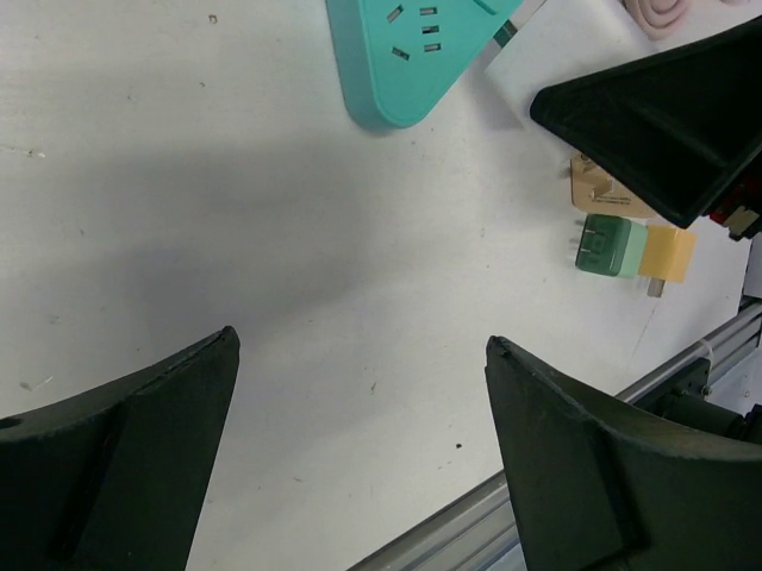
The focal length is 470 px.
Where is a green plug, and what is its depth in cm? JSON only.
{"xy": [612, 244], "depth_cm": 31.4}
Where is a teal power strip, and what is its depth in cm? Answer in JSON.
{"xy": [403, 50], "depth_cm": 17.6}
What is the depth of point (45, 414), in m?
0.080
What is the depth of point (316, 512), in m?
0.244
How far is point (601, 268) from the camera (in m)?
0.319
